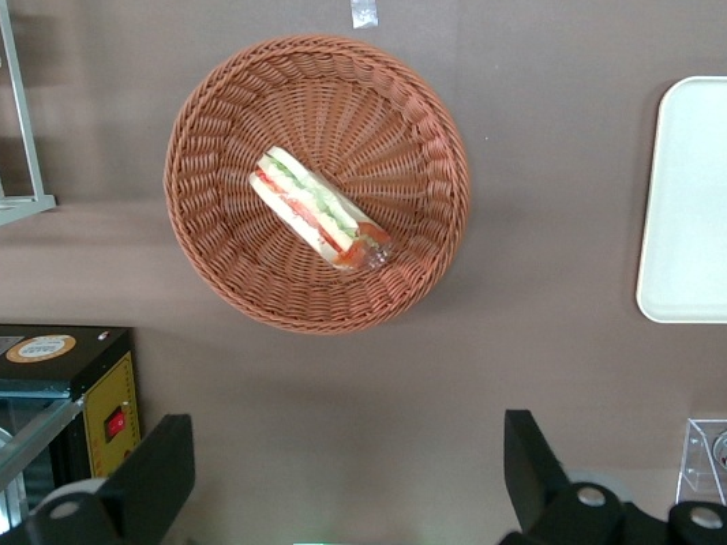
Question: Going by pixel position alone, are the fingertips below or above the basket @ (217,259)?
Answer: In the photo, the fingertips are below the basket @ (217,259).

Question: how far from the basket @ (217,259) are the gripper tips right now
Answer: Distance is 16.3 inches.

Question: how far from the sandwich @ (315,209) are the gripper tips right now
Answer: Distance is 12.6 inches.

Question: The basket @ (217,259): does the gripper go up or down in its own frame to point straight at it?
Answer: Go down.

